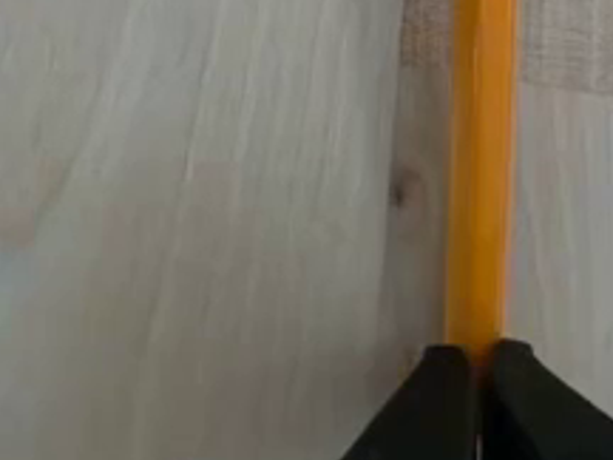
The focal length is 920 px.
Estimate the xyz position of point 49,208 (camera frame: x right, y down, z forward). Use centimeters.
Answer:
(-2.4, -0.2, 8.6)

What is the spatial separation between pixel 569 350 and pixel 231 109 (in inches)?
1.73

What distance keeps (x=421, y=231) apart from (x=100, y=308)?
0.032 meters

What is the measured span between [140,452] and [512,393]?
1.41 inches

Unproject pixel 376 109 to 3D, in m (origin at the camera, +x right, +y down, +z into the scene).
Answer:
(0.007, -0.012, 0.092)

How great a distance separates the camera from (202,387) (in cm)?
8.8

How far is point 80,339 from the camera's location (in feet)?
0.285

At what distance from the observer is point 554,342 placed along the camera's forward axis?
96 millimetres

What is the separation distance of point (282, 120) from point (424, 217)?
0.058 ft

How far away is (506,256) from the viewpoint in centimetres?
9.5

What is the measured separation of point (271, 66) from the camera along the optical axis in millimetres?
85

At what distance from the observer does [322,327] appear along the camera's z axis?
0.088 meters

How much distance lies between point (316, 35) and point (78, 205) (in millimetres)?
27

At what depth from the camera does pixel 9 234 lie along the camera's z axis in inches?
3.37

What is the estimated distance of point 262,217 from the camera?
0.086m

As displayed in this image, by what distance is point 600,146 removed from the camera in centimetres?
9.6

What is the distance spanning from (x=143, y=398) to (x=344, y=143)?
0.031 meters

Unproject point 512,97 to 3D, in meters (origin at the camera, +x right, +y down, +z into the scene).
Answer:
(0.021, -0.014, 0.094)
